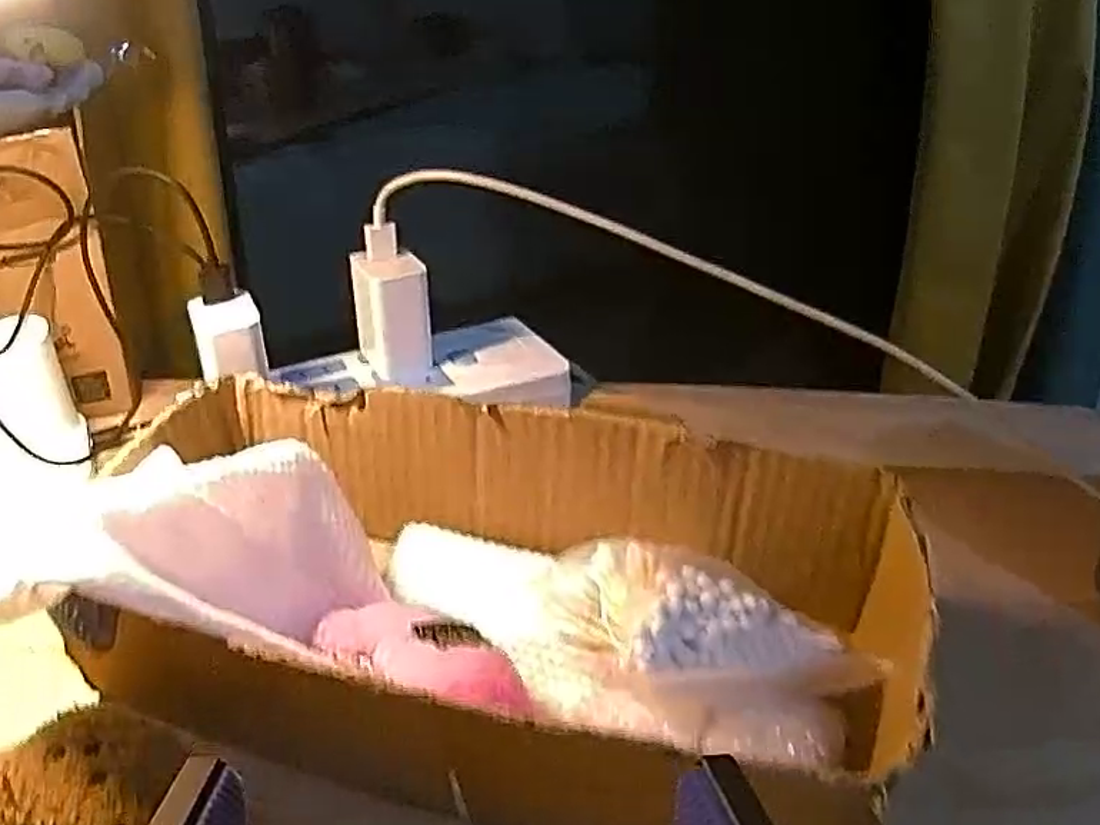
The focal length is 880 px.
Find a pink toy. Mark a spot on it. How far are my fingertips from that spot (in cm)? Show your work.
Where the fingertips would meet: pixel (466, 781), depth ≈ 12.9 cm
Pink toy: pixel (427, 652), depth ≈ 25.4 cm
Ahead = object depth − fingertip depth = 25.4 − 12.9 = 12.5 cm
Right of the fingertips ≈ -1.0 cm
Down from the fingertips ≈ -0.4 cm
Distance = √(ahead² + right² + down²) = √(12.5² + (-1.0)² + (-0.4)²) = 12.5 cm
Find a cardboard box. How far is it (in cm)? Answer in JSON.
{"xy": [825, 536], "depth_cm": 28.0}
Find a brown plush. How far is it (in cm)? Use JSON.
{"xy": [79, 788], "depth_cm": 23.0}
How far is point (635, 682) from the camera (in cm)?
21.7
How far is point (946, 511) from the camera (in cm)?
35.4
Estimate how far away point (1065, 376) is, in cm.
82.8
